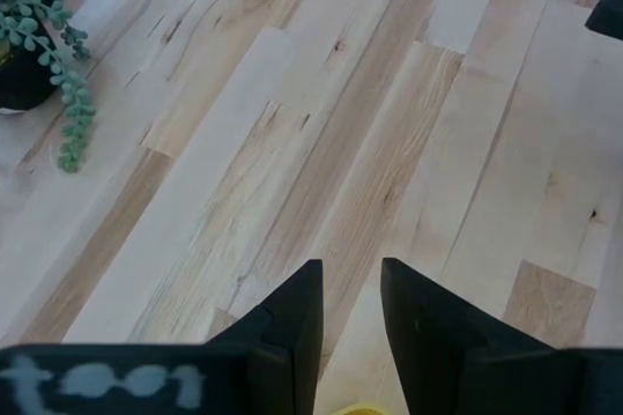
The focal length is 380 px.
In the wrist cam, what up/down offset separates the end effector's pointing axis from the small potted plant located at (9,69)? Use centimetres.
=> Up by 6.0 centimeters
In the left-right direction, how far is the small potted plant located at (9,69) from the fingers? Use centimetres.
=> Left by 25.3 centimeters
Along the gripper's pointing direction, would the small potted plant located at (9,69) lie beyond a 40 centimeters advance? (yes/no)
=> No
